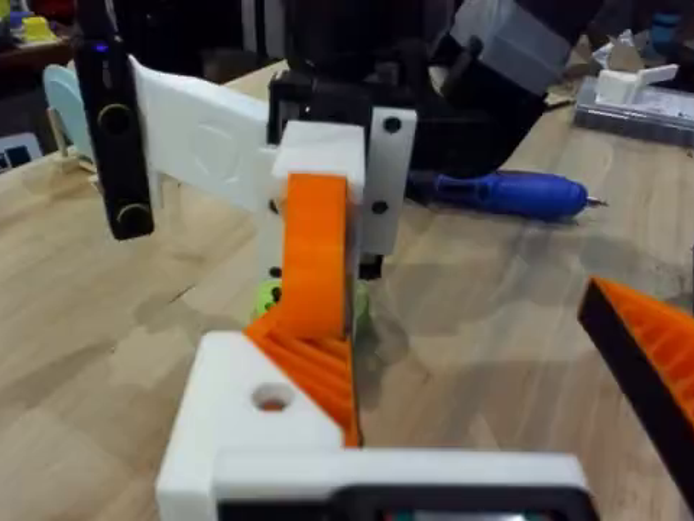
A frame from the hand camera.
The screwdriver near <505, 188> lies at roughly 55 centimeters from the camera.
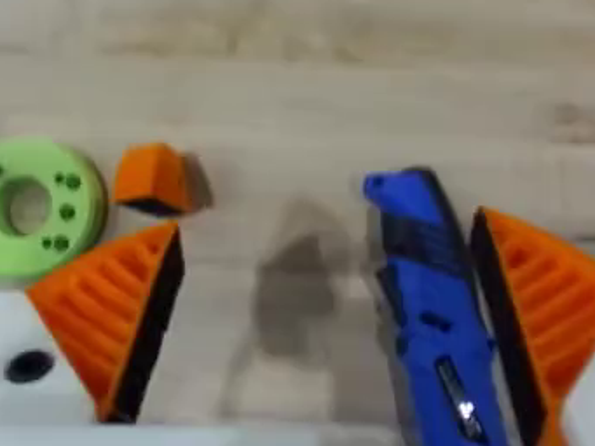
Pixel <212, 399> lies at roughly 39 centimeters from the camera.
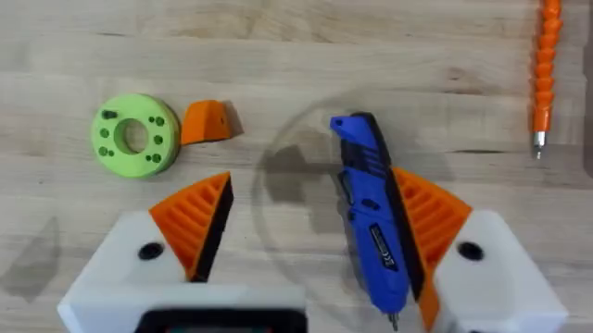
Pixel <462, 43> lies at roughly 34 centimeters from the camera.
